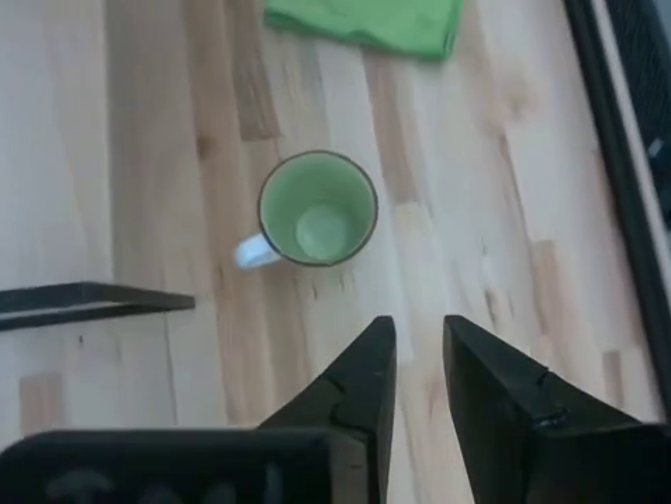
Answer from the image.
**Could you estimate how far the green cloth at [403, 24] is from the fingertips of the gripper? A rough figure will do.**
~0.43 metres

**What is the projected distance from the fingertips to the green mug at [318, 203] along the approach direction? A rough figure will do.**
~0.32 metres

**left/right distance from the fingertips to the green mug at [318, 203]
A rough figure will do.**
0.06 metres to the left

